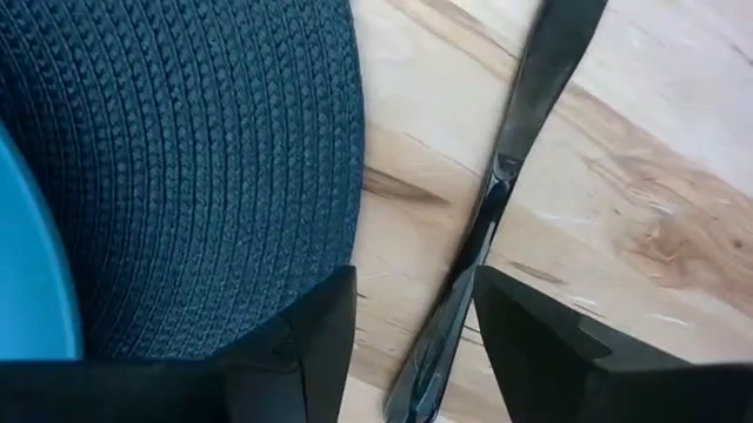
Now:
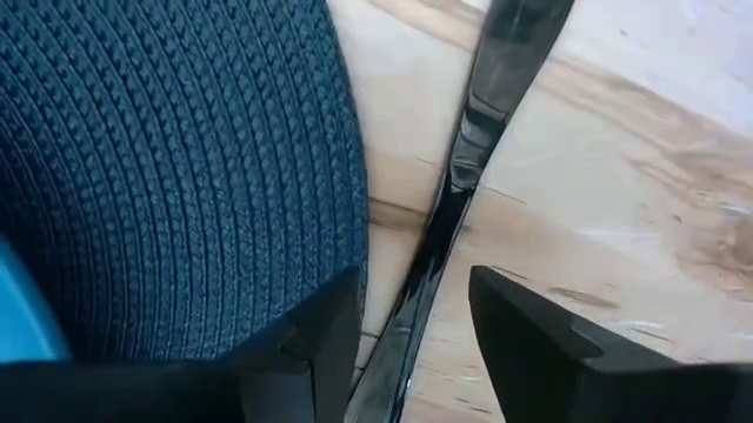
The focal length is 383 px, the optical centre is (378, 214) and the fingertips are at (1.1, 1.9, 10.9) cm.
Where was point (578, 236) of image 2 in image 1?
[538, 219]
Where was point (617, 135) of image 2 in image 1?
[573, 135]
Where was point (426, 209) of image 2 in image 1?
[411, 181]
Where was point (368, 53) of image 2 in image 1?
[377, 40]
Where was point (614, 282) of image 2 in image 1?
[564, 262]
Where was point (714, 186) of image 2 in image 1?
[646, 187]
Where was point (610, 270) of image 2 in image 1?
[561, 251]
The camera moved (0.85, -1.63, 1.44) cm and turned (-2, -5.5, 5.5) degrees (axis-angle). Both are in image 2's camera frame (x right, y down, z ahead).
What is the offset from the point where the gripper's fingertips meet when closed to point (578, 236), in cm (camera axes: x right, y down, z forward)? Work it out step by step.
Match in image 1: (538, 219)
Lens distortion: small
Corrected for the turn = (538, 219) rotated by (2, 5.5, -5.5) degrees = (582, 188)
Parallax in y = 188 - 236 = -48 px
Pixels from centre = 188 - 214 = -26 px
Depth = (focal length * move down - pixels from centre * move ahead) / parallax = (383 * (-1.63) - (-26) * 1.44) / (-48) = (-624.29 - (-37.44)) / (-48) = -586.85 / (-48) = 12.2 cm
Right of the camera = (x - centre x) * depth / focal length = (578 - 378) * 12.2 / 383 = 6.4 cm
Down from the camera = (y - centre y) * depth / focal length = (236 - 214) * 12.2 / 383 = 0.7 cm
Offset = (right, down, depth) - fingertips = (6.4, 0.7, 12.2) - (1.1, 1.9, 10.9) = (5.3, -1.2, 1.3) cm
Between the fingers? no
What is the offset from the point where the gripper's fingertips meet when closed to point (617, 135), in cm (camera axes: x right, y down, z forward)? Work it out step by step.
Match in image 1: (573, 135)
Lens distortion: small
Corrected for the turn = (573, 135) rotated by (2, 5.5, -5.5) degrees = (614, 95)
Parallax in y = 95 - 135 = -40 px
Pixels from centre = 95 - 214 = -119 px
Depth = (focal length * move down - pixels from centre * move ahead) / parallax = (383 * (-1.63) - (-119) * 1.44) / (-40) = (-624.29 - (-171.36)) / (-40) = -452.93 / (-40) = 11.3 cm
Right of the camera = (x - centre x) * depth / focal length = (617 - 378) * 11.3 / 383 = 7.1 cm
Down from the camera = (y - centre y) * depth / focal length = (135 - 214) * 11.3 / 383 = -2.3 cm
Offset = (right, down, depth) - fingertips = (7.1, -2.3, 11.3) - (1.1, 1.9, 10.9) = (6.0, -4.2, 0.4) cm
Between the fingers? no
